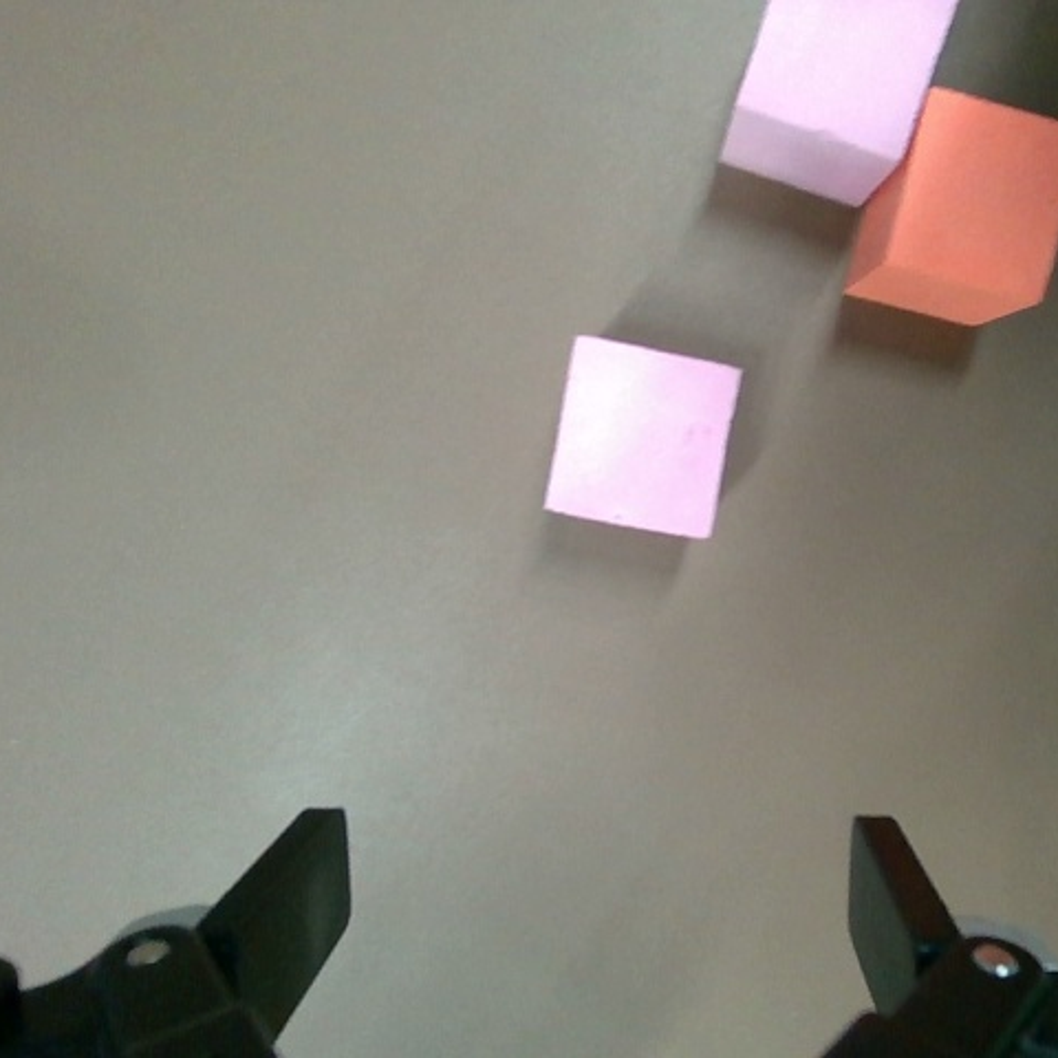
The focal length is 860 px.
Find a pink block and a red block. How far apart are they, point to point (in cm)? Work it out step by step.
Pink block: pixel (644, 417), depth ~ 30.5 cm
Red block: pixel (959, 232), depth ~ 30.1 cm
Offset in the image plane ~ 12.9 cm
Depth offset = 30.5 - 30.1 = 0.4 cm
Straight-line distance = sqrt(offset in the image plane**2 + depth offset**2) = sqrt(12.9**2 + 0.4**2) = 12.9 cm
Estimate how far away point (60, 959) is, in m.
0.387
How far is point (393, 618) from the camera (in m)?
0.373
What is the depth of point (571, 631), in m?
0.376
